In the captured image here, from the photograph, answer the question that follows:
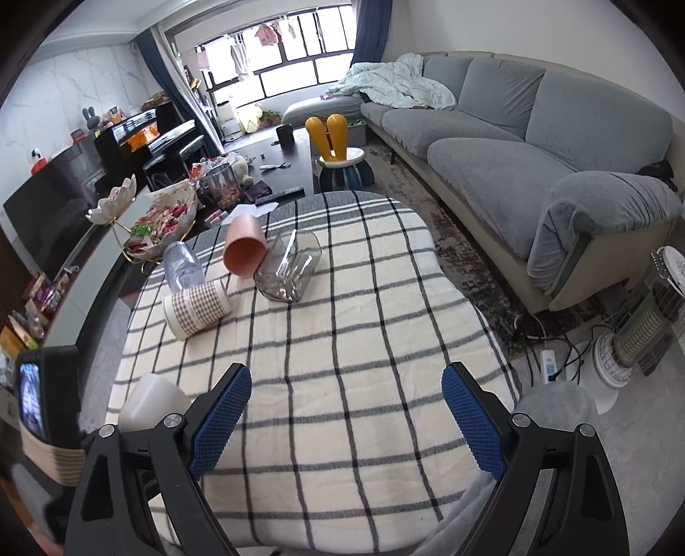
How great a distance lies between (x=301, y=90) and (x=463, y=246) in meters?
4.230

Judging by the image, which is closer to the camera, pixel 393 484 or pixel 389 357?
pixel 393 484

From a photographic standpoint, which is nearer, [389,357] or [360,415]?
[360,415]

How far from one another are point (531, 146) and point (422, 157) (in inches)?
21.39

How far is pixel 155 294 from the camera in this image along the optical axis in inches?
16.76

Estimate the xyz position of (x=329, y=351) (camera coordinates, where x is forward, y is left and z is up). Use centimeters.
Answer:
(29.7, 1.9, -6.5)

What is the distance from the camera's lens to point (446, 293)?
12.55 inches

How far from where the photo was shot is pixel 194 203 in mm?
629

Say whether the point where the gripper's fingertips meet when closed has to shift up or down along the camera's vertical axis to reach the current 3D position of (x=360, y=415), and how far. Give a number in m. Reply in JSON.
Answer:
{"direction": "down", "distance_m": 0.083}

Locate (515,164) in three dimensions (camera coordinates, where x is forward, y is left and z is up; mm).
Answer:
(688, -583, 450)

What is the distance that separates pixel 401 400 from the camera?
245 mm

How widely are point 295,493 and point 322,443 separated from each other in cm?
6.0

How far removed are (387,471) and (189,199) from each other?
85.4cm

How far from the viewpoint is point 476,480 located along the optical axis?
6.66 inches

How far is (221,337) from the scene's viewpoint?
334 millimetres

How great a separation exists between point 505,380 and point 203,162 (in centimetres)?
137.6

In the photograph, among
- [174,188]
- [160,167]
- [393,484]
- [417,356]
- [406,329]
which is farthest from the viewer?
[160,167]

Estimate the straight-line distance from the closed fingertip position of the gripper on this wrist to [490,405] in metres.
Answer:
0.072

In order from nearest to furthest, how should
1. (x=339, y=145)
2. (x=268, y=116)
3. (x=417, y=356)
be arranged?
(x=417, y=356), (x=339, y=145), (x=268, y=116)

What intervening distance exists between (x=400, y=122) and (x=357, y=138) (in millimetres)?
948

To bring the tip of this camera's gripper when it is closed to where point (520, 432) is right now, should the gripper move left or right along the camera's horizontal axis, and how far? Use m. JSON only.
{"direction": "right", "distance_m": 0.054}

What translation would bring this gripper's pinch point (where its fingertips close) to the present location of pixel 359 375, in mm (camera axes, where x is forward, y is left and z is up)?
(142, -13, -50)

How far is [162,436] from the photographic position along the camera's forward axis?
0.058 m

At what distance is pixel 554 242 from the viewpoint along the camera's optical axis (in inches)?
16.27

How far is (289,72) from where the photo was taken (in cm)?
317.1

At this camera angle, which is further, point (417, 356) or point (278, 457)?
point (417, 356)

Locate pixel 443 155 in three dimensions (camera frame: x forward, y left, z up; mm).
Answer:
(858, -374, 532)
